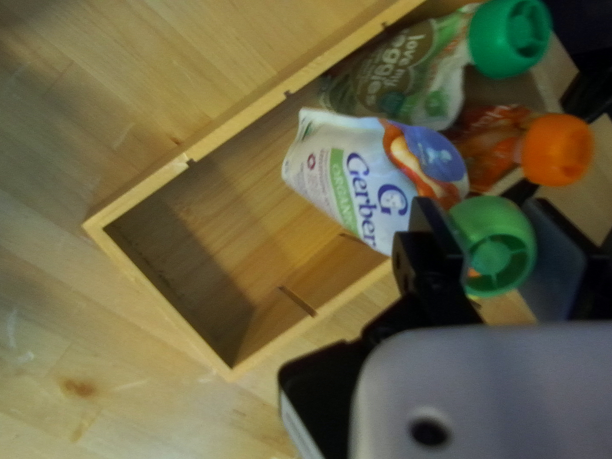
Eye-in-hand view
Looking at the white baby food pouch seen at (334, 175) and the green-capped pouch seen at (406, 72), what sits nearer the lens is the white baby food pouch.
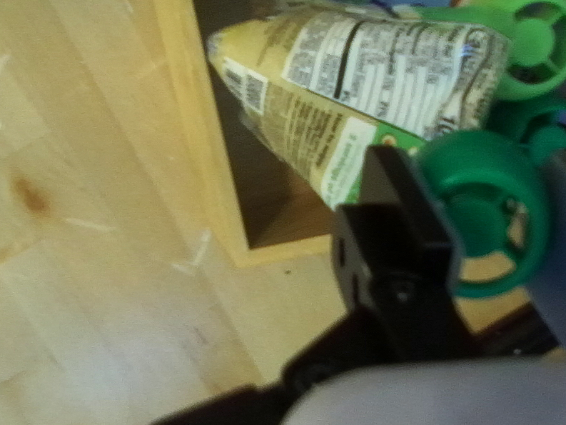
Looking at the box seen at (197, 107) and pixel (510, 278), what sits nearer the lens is pixel (510, 278).
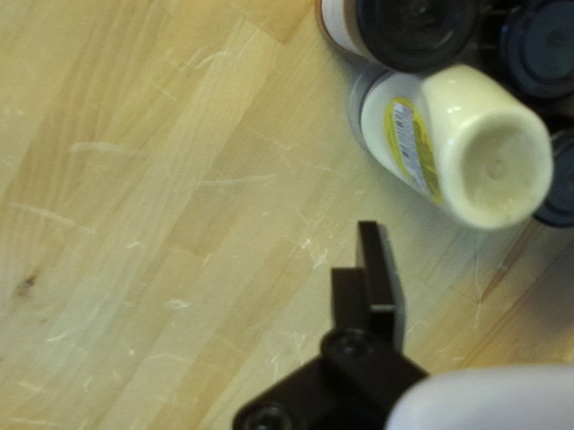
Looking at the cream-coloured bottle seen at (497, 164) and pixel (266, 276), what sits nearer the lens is the cream-coloured bottle seen at (497, 164).
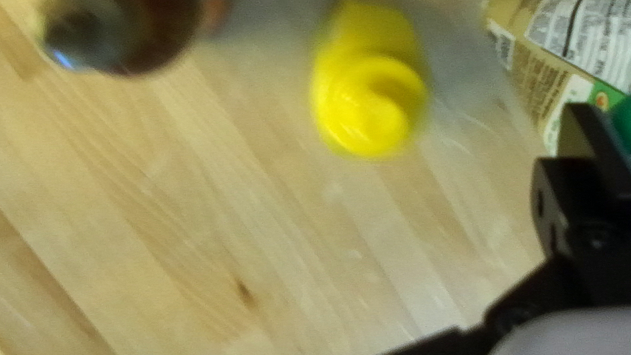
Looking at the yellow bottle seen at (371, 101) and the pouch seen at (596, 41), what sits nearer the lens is the pouch.
